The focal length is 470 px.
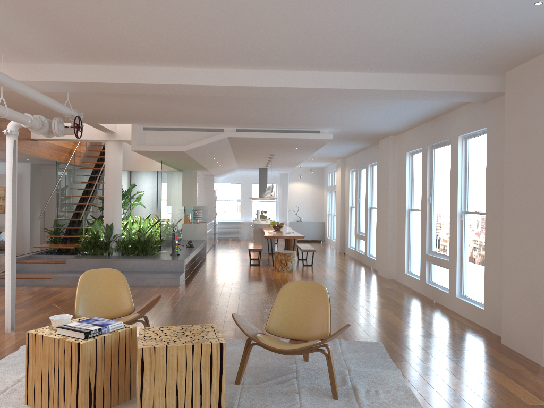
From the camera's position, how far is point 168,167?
34.7 ft

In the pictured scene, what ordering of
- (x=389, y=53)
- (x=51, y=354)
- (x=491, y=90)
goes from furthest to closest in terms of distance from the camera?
(x=491, y=90), (x=389, y=53), (x=51, y=354)

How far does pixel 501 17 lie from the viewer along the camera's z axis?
343cm

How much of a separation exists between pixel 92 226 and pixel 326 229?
9.30 meters

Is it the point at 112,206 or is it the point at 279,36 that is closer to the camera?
the point at 279,36

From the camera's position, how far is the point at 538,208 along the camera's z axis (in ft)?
14.0

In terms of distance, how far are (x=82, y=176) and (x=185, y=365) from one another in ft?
33.3

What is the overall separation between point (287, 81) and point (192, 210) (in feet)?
31.4

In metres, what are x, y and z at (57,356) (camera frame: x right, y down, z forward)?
(-1.41, 1.00, 3.08)

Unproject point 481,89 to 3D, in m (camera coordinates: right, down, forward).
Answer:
(2.21, -1.21, 4.99)

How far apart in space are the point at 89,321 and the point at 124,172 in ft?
34.6

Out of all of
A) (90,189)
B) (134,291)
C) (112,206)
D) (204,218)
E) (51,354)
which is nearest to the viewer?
(51,354)

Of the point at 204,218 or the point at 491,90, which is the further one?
the point at 204,218

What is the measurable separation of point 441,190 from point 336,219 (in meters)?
7.39

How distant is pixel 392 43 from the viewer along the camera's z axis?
403 centimetres

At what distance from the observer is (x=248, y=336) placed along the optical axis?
355 cm

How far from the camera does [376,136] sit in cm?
901

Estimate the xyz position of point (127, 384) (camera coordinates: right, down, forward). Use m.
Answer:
(-1.02, 1.28, 3.34)

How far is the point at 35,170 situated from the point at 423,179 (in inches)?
392

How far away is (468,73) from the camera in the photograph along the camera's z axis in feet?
16.1

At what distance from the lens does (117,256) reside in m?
8.87

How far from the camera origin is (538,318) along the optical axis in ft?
13.9

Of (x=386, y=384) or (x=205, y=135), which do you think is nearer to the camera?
(x=386, y=384)
